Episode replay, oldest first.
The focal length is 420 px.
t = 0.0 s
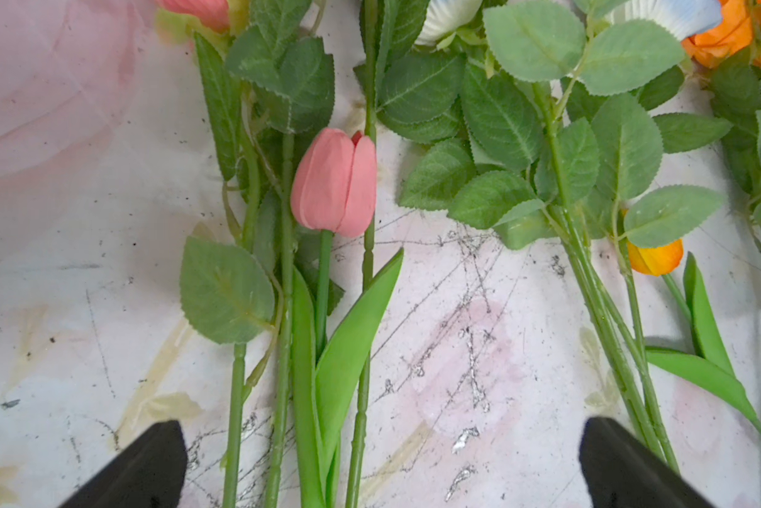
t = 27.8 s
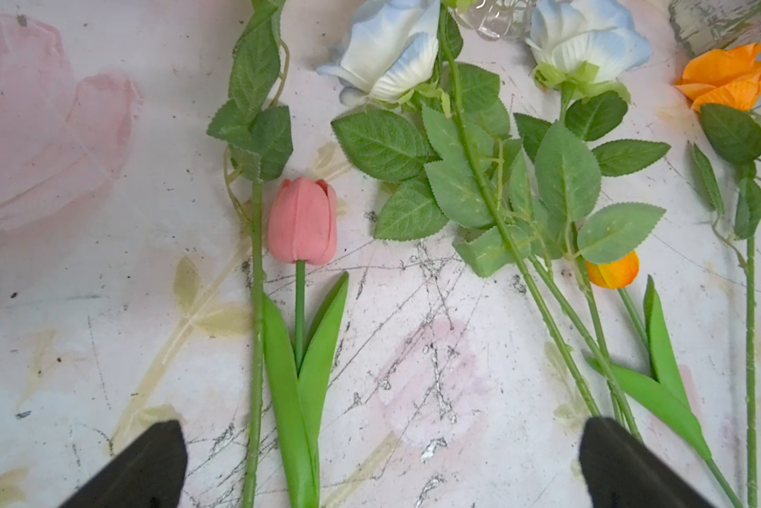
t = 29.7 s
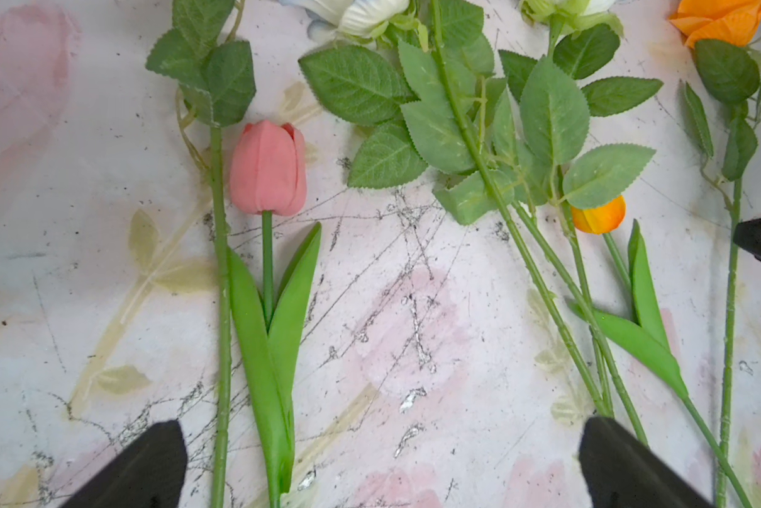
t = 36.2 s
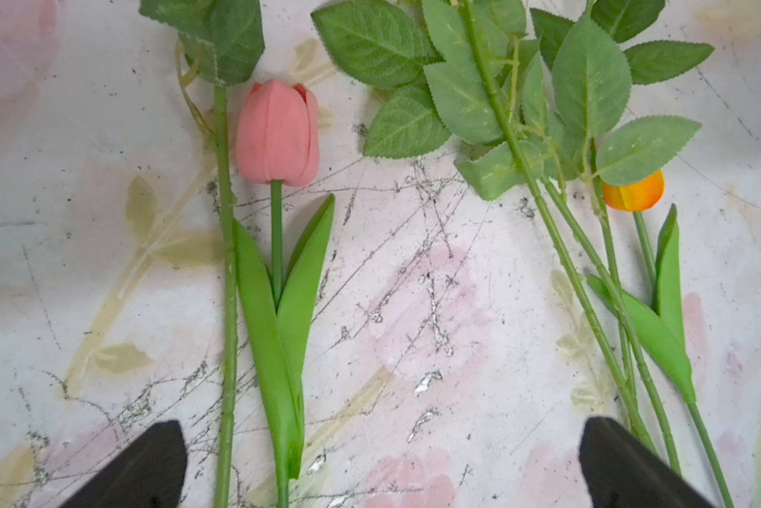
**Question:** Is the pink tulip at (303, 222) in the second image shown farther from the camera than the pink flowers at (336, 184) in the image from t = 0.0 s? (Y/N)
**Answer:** Y.

